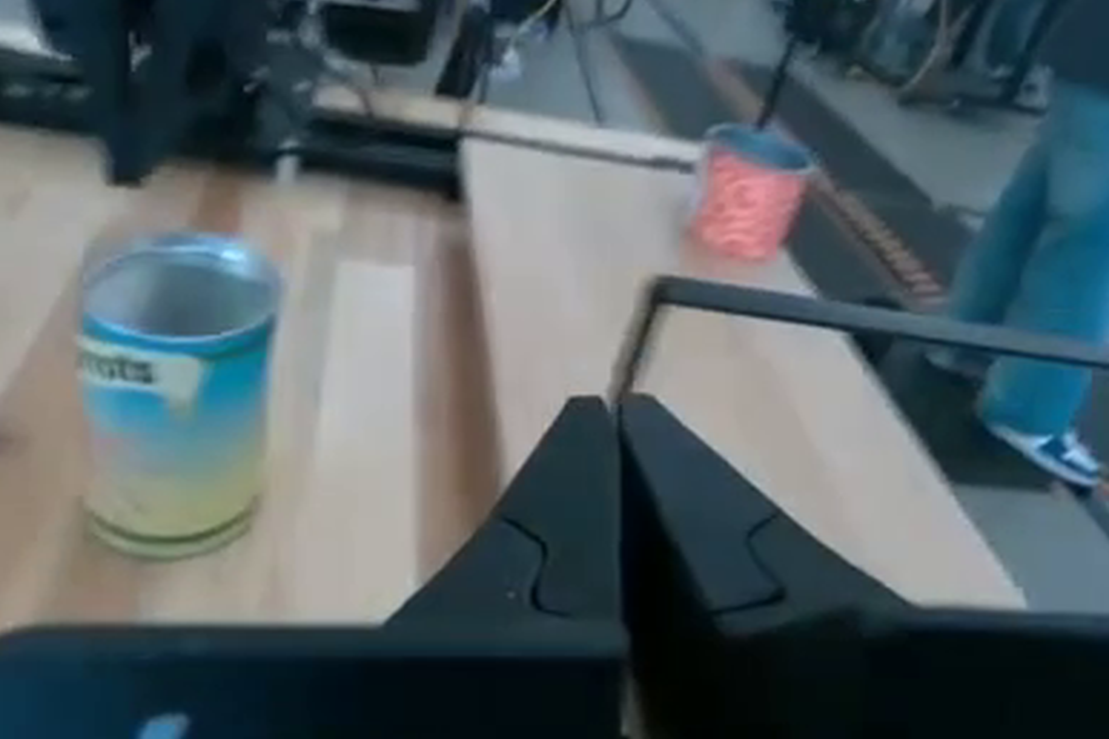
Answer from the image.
In this image, is the reddish can @ (752, 193) narrower than 0.02m? Return a boolean.
Answer:
False
i need the depth for the reddish can @ (752, 193)
Reply in plain English.
Answer:
Maybe 0.532m.
Give me the direct distance from the shelf @ (683, 336) to the reddish can @ (752, 193). Reply in plain English.
Answer:
Close to 0.120m.
